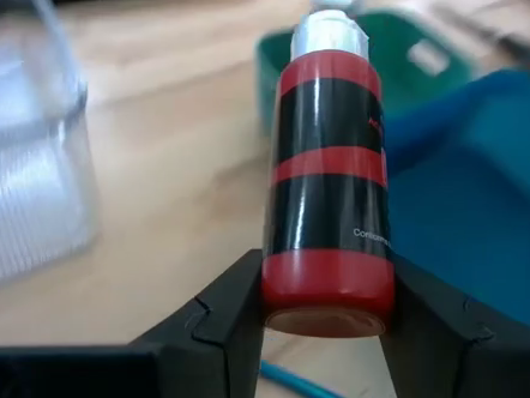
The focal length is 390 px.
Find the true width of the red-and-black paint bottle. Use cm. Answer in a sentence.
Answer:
The estimated width of the red-and-black paint bottle is 2.8 centimetres.
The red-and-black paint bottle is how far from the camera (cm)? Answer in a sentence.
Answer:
The distance between the camera and the red-and-black paint bottle comes out to 8.0 centimetres.
